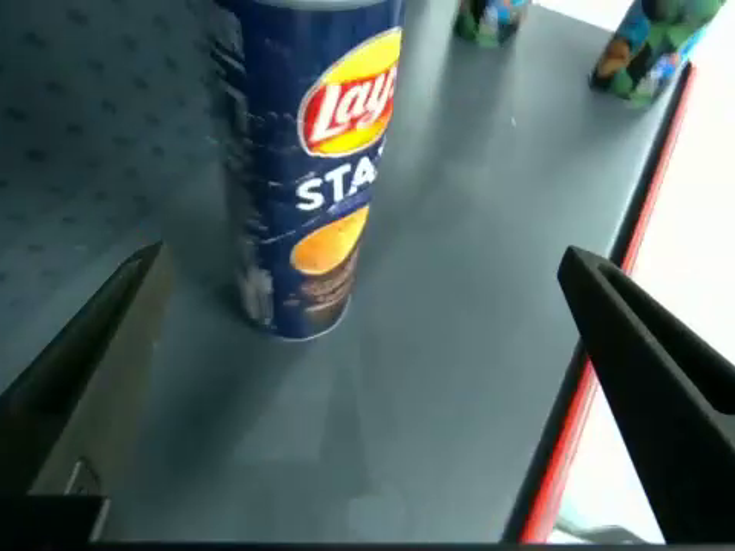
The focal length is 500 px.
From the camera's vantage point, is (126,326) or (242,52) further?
(242,52)

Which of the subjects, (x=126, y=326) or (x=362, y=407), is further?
(x=362, y=407)

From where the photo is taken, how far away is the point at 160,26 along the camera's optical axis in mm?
289

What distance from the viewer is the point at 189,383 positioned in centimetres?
27.7

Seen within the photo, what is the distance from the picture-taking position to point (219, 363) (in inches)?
11.24

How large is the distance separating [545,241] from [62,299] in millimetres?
323

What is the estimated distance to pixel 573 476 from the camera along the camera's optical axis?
11.26 inches

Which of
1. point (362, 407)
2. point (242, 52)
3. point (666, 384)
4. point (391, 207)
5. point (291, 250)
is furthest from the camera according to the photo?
point (391, 207)

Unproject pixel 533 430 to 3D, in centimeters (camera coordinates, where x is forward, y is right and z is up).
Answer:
(27.9, 9.0, -8.5)

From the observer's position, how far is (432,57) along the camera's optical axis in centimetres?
49.7

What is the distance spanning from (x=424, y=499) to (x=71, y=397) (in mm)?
212

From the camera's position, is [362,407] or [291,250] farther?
[362,407]

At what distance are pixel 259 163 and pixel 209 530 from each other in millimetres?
175

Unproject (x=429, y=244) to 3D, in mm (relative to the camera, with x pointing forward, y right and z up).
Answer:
(350, 42, 21)

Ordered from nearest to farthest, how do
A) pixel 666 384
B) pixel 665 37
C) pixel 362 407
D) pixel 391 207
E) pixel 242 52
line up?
pixel 666 384 < pixel 242 52 < pixel 362 407 < pixel 391 207 < pixel 665 37

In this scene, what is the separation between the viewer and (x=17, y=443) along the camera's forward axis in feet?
0.22

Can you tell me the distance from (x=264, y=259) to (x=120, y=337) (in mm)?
148

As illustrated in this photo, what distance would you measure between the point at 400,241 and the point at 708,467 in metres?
0.28

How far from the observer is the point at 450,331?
0.31 meters

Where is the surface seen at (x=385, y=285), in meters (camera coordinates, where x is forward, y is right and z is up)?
(0.326, 0.011, -0.007)

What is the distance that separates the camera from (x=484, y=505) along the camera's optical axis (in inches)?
9.97

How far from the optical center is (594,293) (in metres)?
0.12
